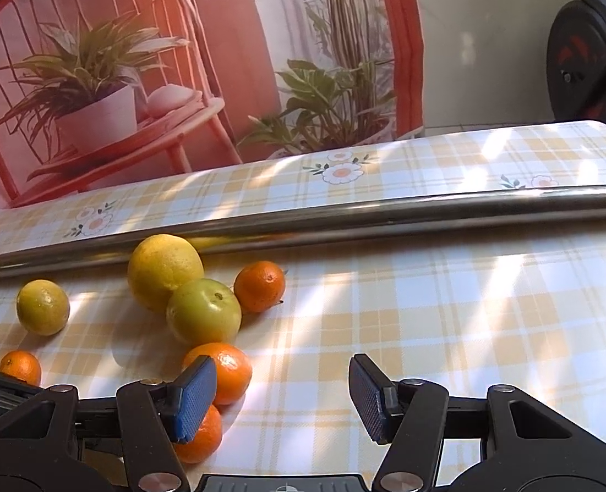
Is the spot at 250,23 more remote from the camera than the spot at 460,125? no
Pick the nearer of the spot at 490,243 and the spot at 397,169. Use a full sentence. Comparing how far the spot at 490,243 and the spot at 397,169 are from the camera, the nearer is the spot at 490,243.
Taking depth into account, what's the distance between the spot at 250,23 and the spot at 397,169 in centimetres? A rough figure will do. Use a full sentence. Between the spot at 250,23 and the spot at 397,169, the distance is 47 cm.
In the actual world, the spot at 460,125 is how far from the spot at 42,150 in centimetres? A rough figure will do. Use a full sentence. The spot at 460,125 and the spot at 42,150 sit about 126 cm from each other.
